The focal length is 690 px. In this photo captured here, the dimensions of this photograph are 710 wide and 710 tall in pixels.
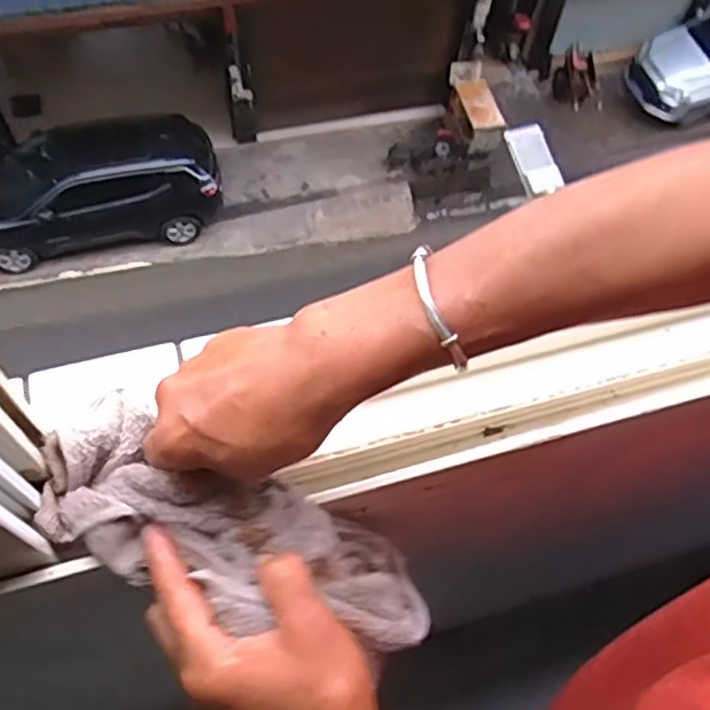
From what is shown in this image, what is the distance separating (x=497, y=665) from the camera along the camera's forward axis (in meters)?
1.180

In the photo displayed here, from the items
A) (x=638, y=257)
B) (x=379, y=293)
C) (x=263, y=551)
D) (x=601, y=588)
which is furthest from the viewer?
(x=601, y=588)

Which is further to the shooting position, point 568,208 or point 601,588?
point 601,588

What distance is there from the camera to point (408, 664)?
1183 mm

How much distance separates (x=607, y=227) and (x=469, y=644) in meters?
1.069

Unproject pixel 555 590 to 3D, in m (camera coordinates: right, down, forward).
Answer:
(0.339, 0.398, 1.160)

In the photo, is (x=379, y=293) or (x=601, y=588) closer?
(x=379, y=293)

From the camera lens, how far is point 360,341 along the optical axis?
304 mm

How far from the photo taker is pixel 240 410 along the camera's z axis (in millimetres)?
325

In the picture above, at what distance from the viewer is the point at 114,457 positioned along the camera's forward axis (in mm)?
392

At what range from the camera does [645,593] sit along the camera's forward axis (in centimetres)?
112.4

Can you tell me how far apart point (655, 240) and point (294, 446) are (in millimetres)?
180

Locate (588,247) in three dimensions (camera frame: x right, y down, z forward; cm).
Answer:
(9.6, -4.4, 28.3)

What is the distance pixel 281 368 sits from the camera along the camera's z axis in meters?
0.320

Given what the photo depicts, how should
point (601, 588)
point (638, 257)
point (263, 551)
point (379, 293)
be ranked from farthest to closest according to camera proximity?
point (601, 588) > point (263, 551) > point (379, 293) > point (638, 257)

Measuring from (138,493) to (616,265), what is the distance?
0.264 meters

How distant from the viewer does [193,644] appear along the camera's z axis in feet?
1.072

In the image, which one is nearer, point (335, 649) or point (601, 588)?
point (335, 649)

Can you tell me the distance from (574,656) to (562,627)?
0.167 feet

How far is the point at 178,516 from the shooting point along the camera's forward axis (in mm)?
360

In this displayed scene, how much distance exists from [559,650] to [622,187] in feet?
3.555

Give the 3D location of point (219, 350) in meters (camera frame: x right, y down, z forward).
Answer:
(-0.069, -0.002, 0.351)
